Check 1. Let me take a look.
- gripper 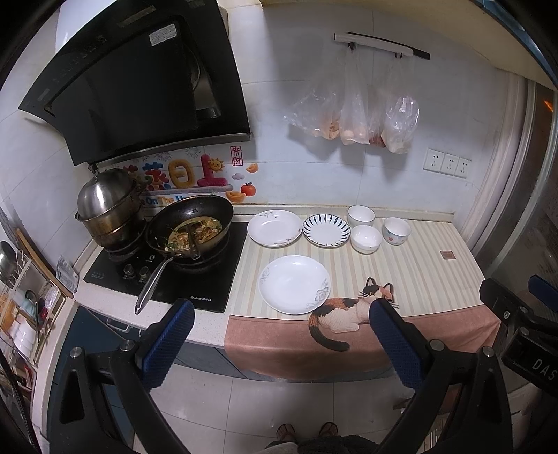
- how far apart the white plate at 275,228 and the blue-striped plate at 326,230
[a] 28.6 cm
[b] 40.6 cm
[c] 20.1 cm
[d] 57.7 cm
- c
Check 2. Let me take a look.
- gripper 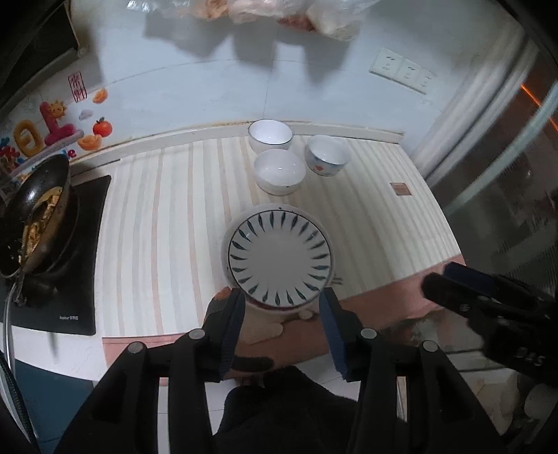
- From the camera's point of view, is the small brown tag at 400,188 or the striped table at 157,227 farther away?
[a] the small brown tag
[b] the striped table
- a
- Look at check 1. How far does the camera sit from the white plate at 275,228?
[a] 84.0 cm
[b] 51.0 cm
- a
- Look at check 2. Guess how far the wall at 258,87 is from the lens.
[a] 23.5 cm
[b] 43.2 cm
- b
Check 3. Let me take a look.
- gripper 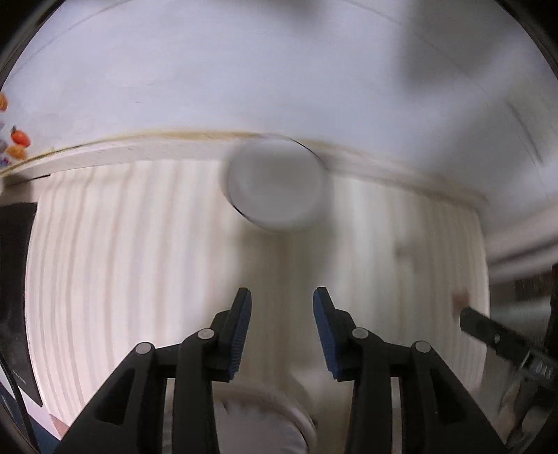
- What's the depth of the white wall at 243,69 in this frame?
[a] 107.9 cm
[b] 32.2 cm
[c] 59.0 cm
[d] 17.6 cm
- d
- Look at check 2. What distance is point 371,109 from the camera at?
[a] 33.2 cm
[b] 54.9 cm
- b
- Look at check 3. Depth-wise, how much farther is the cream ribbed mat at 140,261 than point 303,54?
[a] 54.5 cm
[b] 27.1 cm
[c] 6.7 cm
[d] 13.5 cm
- c
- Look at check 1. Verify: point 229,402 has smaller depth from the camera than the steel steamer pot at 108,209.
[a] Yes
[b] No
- b
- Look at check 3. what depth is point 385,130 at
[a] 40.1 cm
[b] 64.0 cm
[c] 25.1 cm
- c
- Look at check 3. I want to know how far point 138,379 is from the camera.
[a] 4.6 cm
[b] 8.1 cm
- a
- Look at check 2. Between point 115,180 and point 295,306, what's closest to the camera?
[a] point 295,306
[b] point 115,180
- a
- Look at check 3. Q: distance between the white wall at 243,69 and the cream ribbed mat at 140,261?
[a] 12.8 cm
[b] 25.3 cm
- b
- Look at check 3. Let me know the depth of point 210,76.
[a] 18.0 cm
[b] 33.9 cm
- a
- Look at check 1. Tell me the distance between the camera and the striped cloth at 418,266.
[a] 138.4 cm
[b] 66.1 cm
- b
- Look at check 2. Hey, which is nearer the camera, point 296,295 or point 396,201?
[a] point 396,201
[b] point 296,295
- b
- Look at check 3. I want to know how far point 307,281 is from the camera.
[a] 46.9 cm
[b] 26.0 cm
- b
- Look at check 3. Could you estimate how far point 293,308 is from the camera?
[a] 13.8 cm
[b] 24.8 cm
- b
